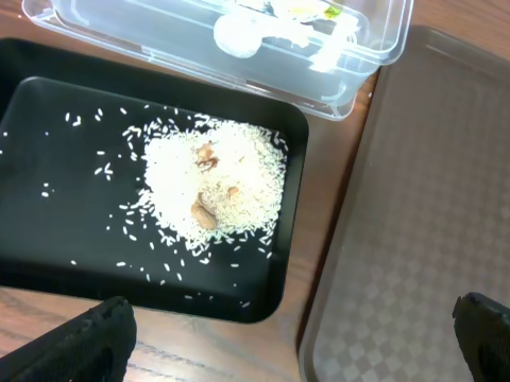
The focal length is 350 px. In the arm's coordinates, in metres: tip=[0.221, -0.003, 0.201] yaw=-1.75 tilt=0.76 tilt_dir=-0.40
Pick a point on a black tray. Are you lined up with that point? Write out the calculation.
Black tray: at (21, 232)
Where the gripper would land if lowered straight down: (240, 298)
Gap right in the image ≈ -0.178 m
Gap up in the image ≈ 0.049 m
Image right, in the arm's axes = (cos(yaw), sin(yaw)) = (cos(-1.75), sin(-1.75)) = (-0.178, -0.984)
Image up, in the arm's axes = (-sin(yaw), cos(yaw)) = (0.984, -0.178)
Move = gap right × image right + gap up × image up = -0.178 × (-0.178, -0.984) + 0.049 × (0.984, -0.178) = (0.080, 0.166) m
Goal = tip + move = (0.221, -0.003) + (0.080, 0.166) = (0.301, 0.163) m
Distance to move = √(0.080² + 0.166²) = 0.184 m
Lined up (within 0.02 m)? 0.184 ≥ 0.02, so no
